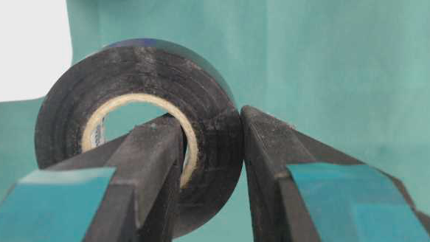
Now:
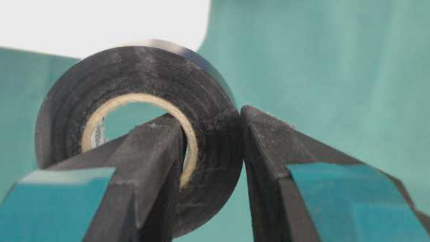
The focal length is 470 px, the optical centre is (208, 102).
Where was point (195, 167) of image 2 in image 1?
moved
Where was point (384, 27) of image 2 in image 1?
[262, 4]
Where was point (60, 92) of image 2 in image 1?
moved
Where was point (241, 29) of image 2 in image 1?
[123, 40]
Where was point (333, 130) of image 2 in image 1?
hidden
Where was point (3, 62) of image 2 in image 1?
out of view
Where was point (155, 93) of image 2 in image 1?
moved
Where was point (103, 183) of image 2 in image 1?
on the gripper
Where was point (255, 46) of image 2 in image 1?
hidden
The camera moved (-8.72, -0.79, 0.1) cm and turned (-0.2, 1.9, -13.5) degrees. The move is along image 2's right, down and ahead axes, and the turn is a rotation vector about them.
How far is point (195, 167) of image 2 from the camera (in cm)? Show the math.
In image 1: it moved, so can't triangulate
Depth ≈ 14.3 cm
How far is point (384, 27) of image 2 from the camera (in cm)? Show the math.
In image 1: (262, 4)
Lens distortion: small
Without the rotation = (262, 4) rotated by (0.2, -1.9, 13.5) degrees = (268, 16)
Disparity in x = 268 - 384 = -116 px
Pixels from centre = 268 - 208 = 60 px
Depth = (focal length × move right - pixels from centre × move ahead) / disparity = (470 × (-8.72) - 60 × 0.1) / (-116) = (-4098.4 - 6) / (-116) = -4104.4 / (-116) = 35.4 cm
